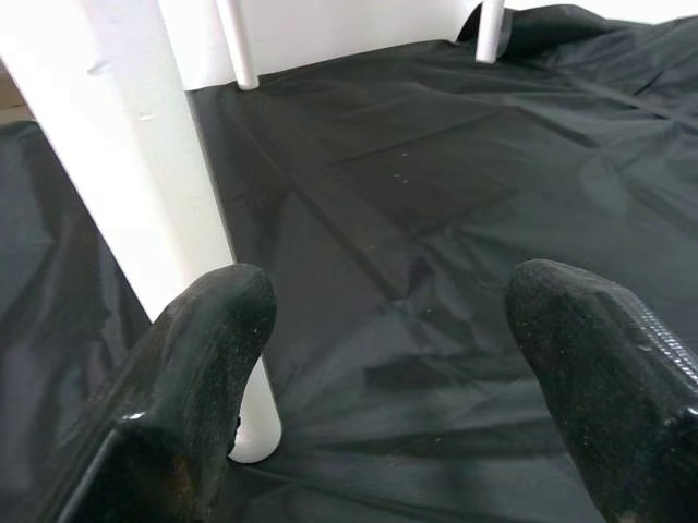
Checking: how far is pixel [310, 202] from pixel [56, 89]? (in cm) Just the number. 22.8
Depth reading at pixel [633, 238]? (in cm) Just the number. 27.9
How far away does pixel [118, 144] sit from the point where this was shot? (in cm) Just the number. 9.5
